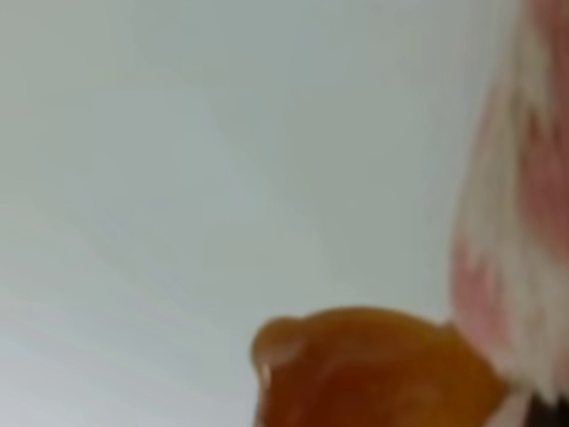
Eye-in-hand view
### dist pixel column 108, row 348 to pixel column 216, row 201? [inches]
1.2

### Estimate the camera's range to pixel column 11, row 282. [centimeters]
15.4

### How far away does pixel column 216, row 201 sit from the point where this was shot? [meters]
0.142

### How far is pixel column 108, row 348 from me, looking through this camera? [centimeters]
15.3

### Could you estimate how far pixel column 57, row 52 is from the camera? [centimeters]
14.2

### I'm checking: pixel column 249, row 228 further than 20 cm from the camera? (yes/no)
No.

